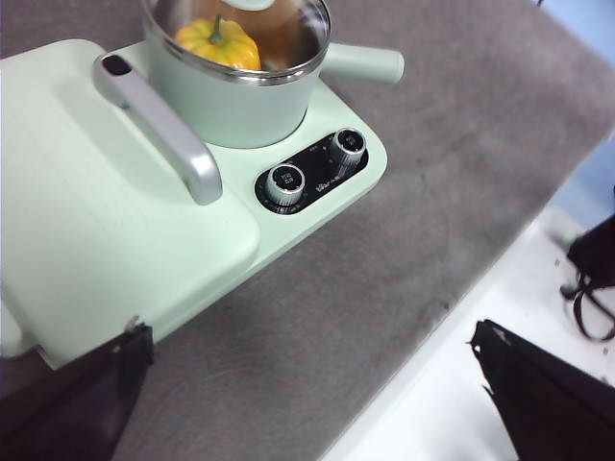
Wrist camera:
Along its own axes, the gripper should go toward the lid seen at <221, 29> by 8.5 cm to the left and 10.3 cm up.
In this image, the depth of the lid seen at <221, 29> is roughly 39.4 cm.
